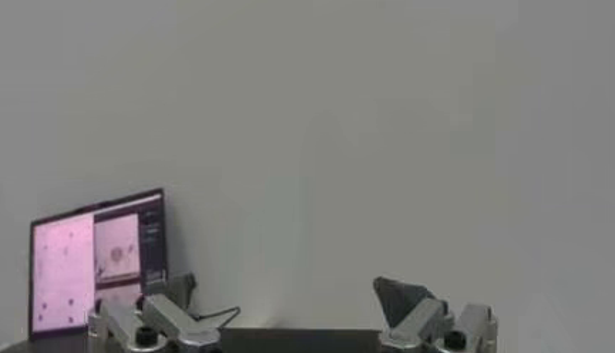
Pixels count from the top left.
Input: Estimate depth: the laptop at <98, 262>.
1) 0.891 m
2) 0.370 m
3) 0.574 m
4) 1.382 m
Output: 1)
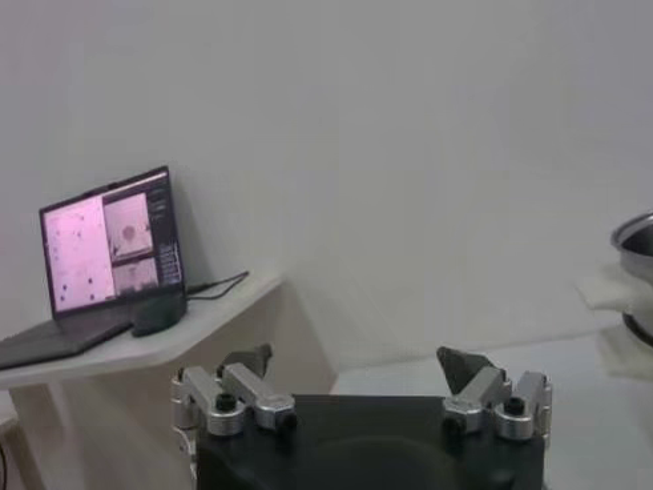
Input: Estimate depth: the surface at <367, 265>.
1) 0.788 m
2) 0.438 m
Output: 1)
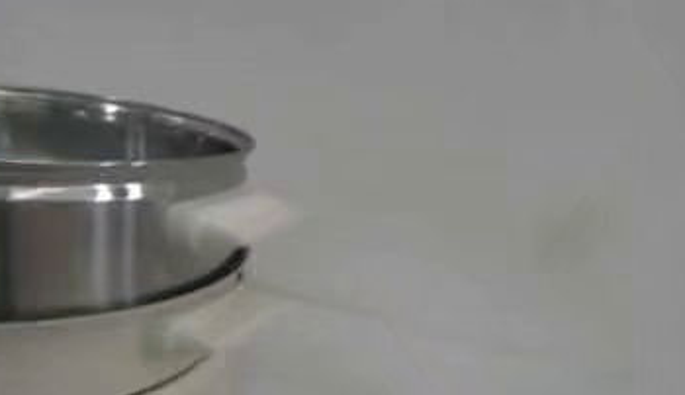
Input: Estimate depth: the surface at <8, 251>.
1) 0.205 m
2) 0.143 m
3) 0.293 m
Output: 3)
